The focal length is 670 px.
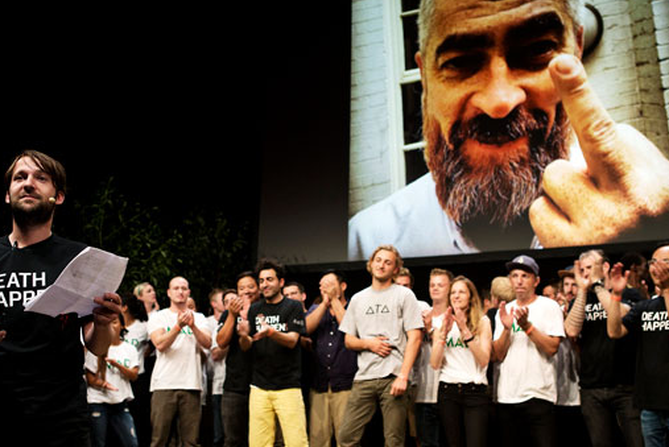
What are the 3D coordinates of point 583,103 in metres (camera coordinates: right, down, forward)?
(2.32, -1.12, 6.24)

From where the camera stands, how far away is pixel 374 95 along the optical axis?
7.47 m

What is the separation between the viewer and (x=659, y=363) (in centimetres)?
370

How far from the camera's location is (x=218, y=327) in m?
5.49

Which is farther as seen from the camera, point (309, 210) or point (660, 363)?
point (309, 210)

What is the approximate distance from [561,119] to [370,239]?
7.56 ft

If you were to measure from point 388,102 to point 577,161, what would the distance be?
2156 millimetres

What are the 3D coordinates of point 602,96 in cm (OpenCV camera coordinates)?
(246, -117, 617)

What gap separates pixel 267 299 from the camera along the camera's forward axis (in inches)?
199

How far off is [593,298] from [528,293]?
1.32 feet

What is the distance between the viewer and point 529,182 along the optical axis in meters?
6.40

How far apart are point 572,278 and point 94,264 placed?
410 cm

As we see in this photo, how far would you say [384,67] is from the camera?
24.4 feet

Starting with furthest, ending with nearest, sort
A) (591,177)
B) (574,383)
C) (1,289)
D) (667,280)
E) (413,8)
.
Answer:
(413,8) > (591,177) > (574,383) > (667,280) > (1,289)

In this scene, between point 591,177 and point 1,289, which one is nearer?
point 1,289

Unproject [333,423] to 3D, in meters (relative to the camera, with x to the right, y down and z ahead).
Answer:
(-0.01, 1.57, 5.23)

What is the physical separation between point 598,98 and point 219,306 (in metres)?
4.02

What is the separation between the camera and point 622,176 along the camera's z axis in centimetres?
597

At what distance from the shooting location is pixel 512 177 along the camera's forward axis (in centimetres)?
650

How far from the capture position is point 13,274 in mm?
2135

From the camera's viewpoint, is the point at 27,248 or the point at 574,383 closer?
the point at 27,248

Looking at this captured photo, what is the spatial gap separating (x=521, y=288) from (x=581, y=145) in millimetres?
2392

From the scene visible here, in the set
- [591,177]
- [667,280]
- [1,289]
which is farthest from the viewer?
[591,177]
